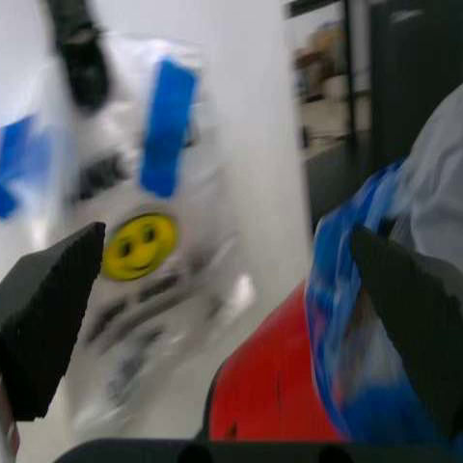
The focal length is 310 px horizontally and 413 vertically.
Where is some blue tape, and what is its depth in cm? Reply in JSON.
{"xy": [168, 121], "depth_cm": 41.0}
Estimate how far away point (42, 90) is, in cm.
32.6
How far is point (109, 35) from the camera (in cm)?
40.6
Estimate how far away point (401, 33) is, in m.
0.652
